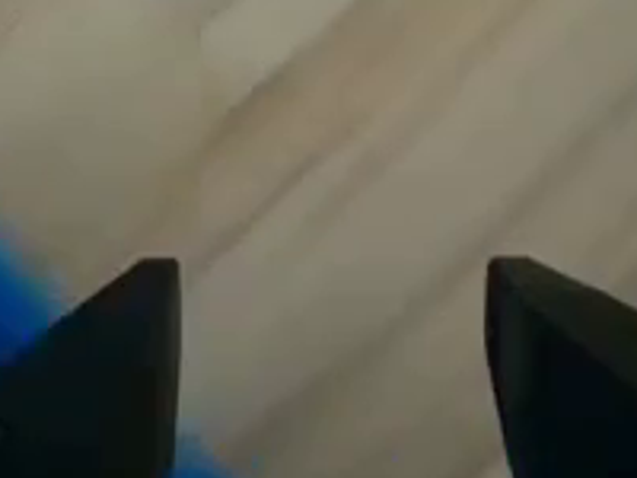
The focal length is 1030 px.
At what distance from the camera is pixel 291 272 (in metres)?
0.228

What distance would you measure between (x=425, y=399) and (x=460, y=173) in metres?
0.051

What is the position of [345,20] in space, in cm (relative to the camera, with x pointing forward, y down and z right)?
(25.2, -5.4, 0.6)

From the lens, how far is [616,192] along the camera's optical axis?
227 millimetres

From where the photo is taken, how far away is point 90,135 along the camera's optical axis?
0.811ft

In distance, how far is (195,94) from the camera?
24.8cm

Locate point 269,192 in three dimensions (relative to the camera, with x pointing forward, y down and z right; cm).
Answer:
(23.7, -1.1, -1.2)

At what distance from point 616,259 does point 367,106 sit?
65 millimetres

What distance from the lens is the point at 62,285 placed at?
0.233m

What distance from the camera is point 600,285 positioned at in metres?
0.220

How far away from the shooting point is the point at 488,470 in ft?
0.684

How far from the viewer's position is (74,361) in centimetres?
7.9

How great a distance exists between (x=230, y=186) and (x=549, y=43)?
0.270 feet

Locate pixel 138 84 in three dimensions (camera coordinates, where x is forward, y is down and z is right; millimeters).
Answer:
(252, -39, -45)

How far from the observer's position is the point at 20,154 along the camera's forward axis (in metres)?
0.247
